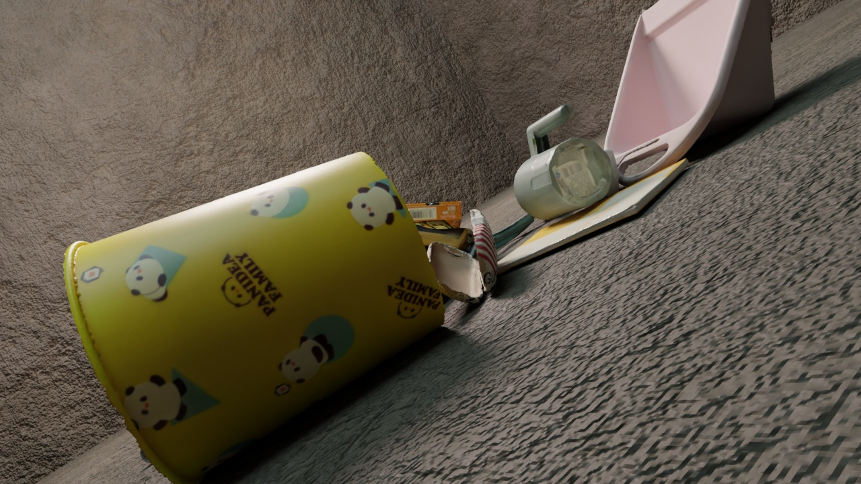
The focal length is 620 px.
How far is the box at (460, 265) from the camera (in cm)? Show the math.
Opposite edges: (472, 209), (472, 303)
True size: about 9.7 cm
Apparent size = 303 - 209 = 94 px
Depth = focal length * true size / apparent size = 620 * 9.7 / 94 = 64.0 cm
